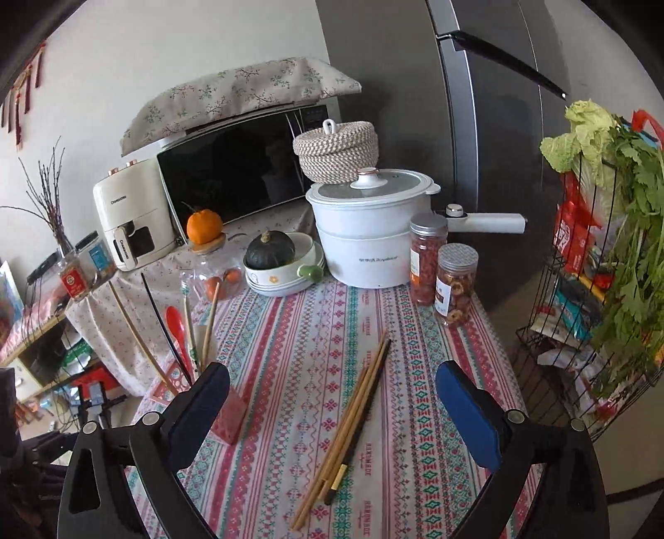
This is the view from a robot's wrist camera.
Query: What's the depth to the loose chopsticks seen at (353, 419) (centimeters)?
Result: 27.6 cm
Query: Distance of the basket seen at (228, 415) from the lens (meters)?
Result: 0.276 m
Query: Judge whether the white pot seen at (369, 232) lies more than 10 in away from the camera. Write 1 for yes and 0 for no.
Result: 1
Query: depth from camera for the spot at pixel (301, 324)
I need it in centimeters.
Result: 43.7 cm
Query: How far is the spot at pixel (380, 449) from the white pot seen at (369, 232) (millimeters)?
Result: 304 mm
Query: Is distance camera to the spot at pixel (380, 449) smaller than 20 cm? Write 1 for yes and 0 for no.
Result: 0
